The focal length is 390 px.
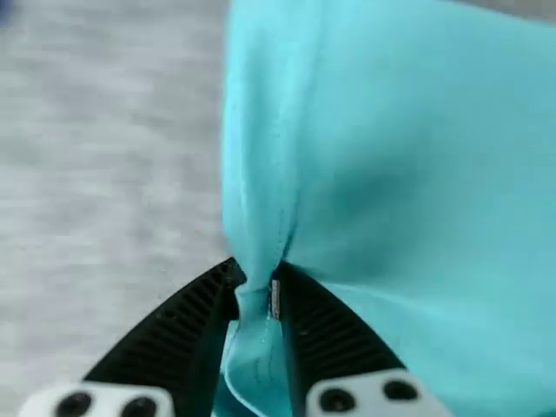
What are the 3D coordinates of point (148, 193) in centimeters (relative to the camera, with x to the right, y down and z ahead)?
(-3.2, -0.3, 10.7)

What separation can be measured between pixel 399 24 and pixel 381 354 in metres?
0.072

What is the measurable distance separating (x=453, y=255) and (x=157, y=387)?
8.7 centimetres

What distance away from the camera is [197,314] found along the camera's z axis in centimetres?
9.9

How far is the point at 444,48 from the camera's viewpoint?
88 mm

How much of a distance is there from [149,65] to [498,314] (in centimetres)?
12.2

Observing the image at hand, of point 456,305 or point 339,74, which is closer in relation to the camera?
point 339,74

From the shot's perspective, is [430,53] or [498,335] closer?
[430,53]

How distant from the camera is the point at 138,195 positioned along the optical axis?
0.351 feet

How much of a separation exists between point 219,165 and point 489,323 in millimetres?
97

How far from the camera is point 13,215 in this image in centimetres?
11.0

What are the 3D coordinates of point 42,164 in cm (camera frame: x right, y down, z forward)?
(-5.8, -1.0, 10.2)

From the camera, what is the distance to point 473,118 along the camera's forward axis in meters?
0.096

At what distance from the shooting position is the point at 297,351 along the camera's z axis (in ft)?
0.286

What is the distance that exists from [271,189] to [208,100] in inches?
1.10

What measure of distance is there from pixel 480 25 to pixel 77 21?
87mm

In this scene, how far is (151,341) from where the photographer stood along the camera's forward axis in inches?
3.55

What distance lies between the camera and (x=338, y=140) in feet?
0.325

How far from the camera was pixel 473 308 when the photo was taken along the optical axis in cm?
12.2

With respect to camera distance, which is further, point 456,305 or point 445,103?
point 456,305

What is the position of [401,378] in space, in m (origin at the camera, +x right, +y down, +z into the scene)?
(0.026, 0.034, 0.078)
